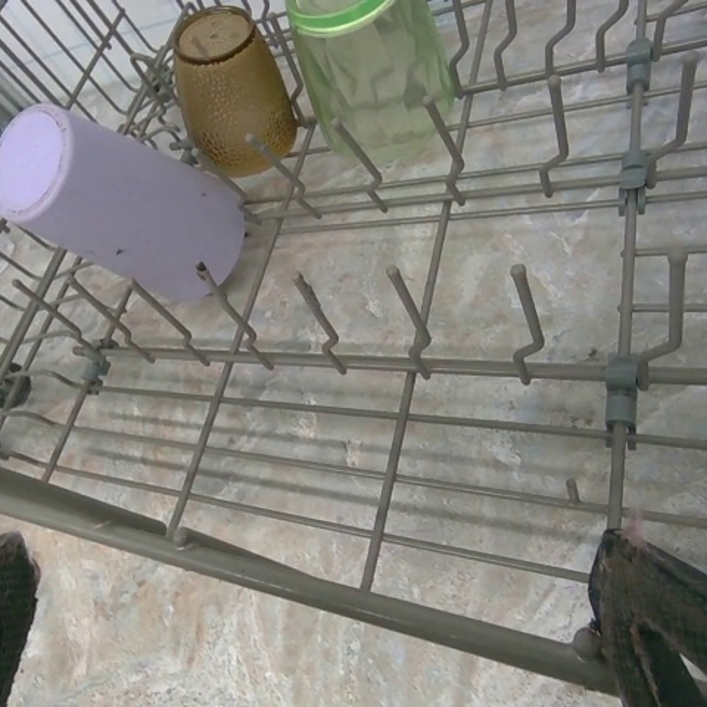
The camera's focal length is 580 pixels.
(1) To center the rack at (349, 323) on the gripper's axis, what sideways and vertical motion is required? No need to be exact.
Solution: Aligning the claw with the rack at (349, 323) in the tool frame takes 3 centimetres to the right and 6 centimetres down.
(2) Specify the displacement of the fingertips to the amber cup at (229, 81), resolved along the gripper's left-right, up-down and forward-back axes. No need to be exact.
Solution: 5 centimetres to the left, 7 centimetres up and 29 centimetres forward to reach the amber cup at (229, 81).
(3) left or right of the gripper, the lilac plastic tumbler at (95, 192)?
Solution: The answer is left.
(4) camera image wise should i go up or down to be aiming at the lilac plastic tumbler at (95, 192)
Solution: Up, in the image.
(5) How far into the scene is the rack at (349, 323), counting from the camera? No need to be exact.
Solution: About 35 centimetres from the camera.
